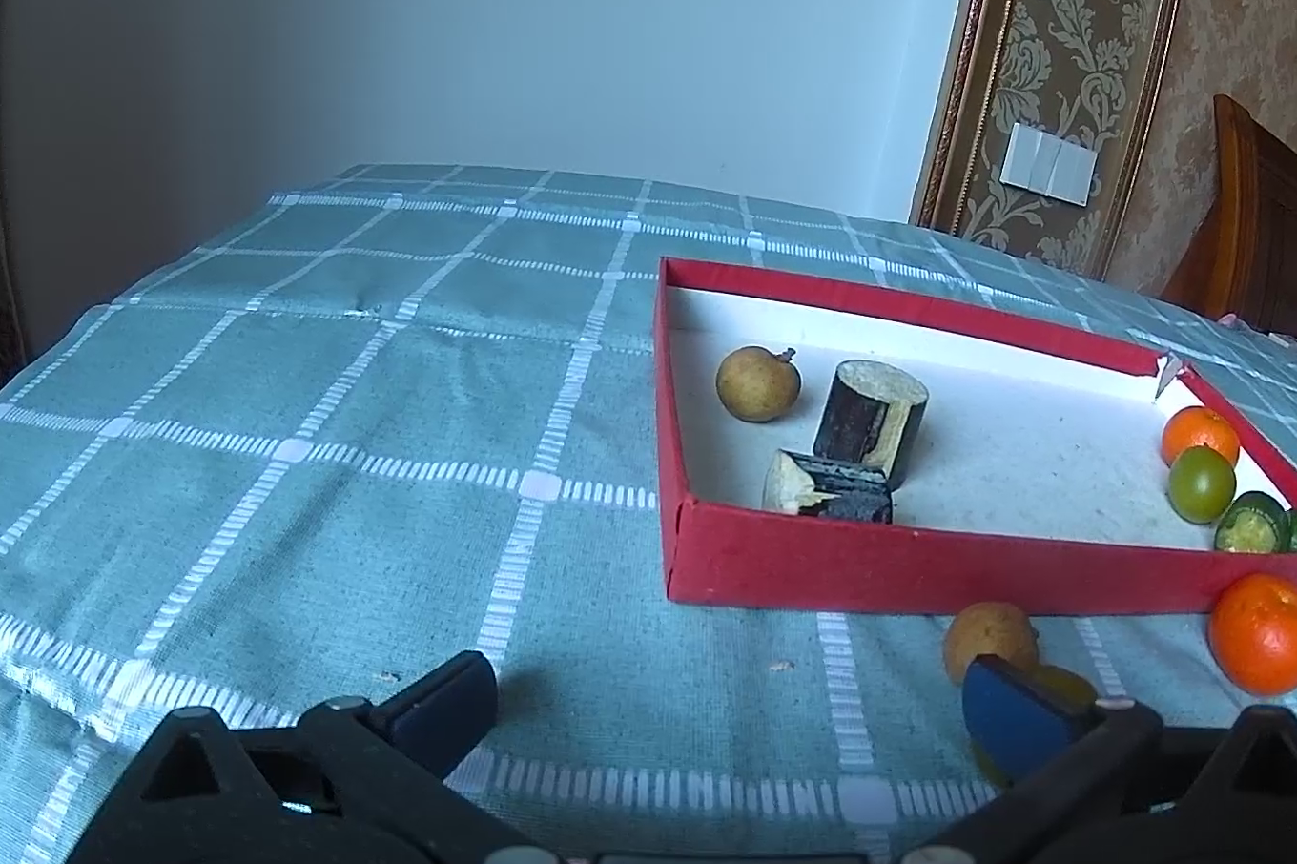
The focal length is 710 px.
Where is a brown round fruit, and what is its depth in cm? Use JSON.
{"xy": [753, 381], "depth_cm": 25.8}
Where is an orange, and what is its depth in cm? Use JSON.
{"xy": [1263, 627], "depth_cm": 18.6}
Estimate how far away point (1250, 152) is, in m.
0.926
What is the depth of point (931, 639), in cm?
19.6
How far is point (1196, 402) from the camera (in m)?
0.360
